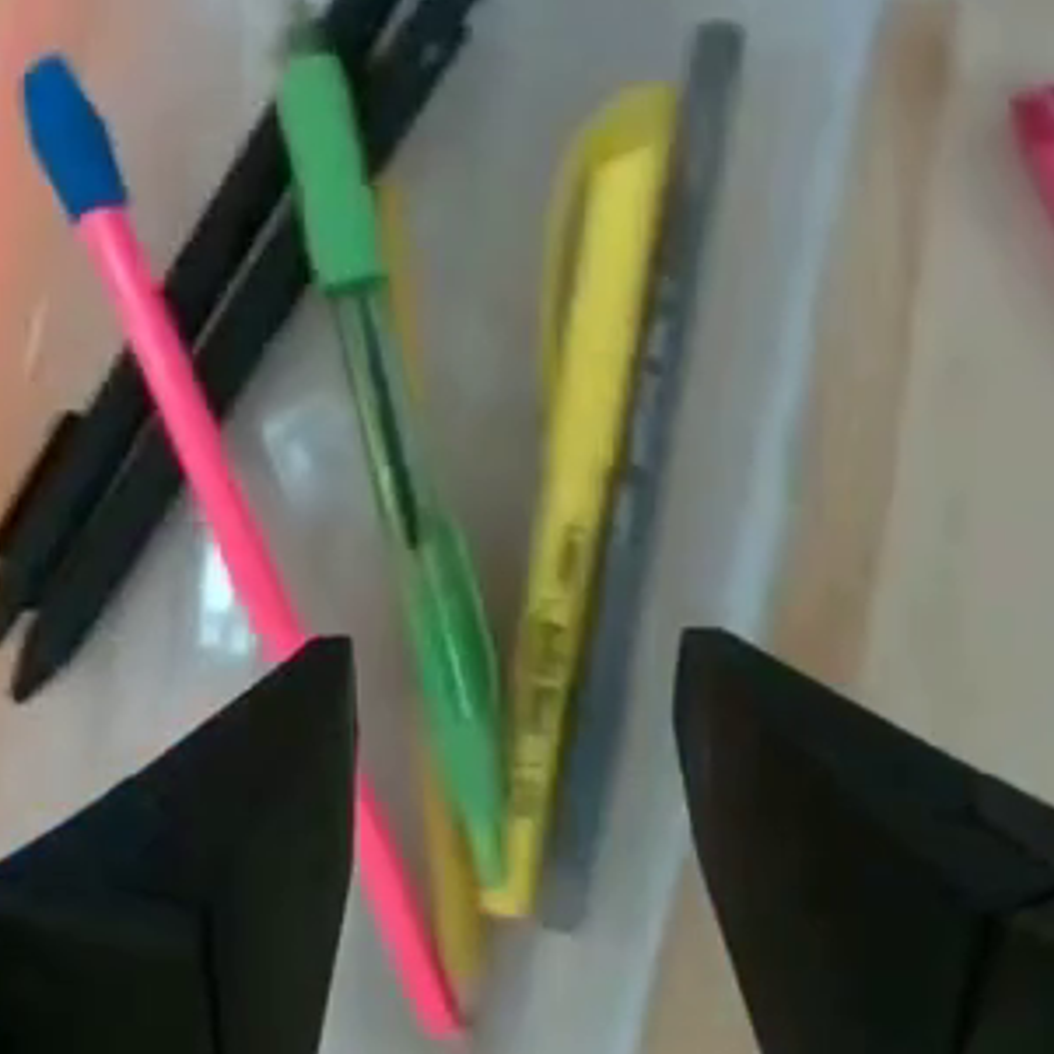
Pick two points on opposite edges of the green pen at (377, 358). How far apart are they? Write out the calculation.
Actual size ≈ 13.3 cm
Endpoints: (294, 35), (503, 849)
Size in the image = √((503 − 294)² + (849 − 35)²) = 840 px
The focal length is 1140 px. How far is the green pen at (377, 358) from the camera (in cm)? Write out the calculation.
Distance = focal length × actual size / size in the image = 1140 × 13.3 / 840 = 18.1 cm
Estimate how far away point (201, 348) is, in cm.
18.5
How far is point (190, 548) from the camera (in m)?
0.20
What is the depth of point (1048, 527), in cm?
18.4
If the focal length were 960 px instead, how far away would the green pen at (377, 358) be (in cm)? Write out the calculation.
Distance = focal length × actual size / size in the image = 960 × 13.3 / 840 = 15.2 cm
